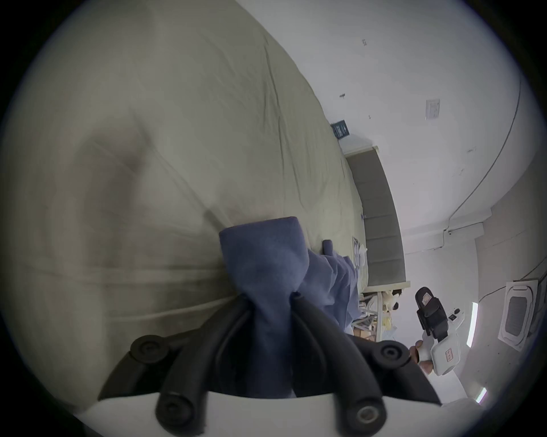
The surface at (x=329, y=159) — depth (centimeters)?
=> About 49.2cm
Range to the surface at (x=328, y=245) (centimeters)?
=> About 27.3cm
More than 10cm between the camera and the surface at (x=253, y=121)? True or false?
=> True
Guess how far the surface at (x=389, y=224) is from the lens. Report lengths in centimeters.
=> About 95.2cm
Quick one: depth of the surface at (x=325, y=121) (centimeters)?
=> About 78.7cm
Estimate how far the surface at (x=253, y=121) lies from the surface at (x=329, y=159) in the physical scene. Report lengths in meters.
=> About 0.405m
